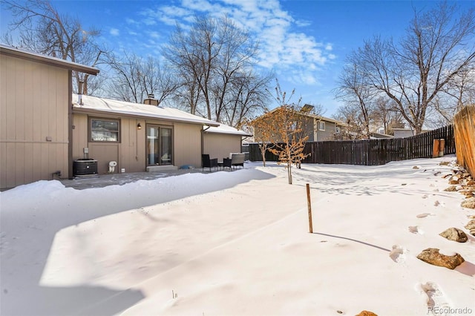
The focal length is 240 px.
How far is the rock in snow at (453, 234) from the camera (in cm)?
249.2
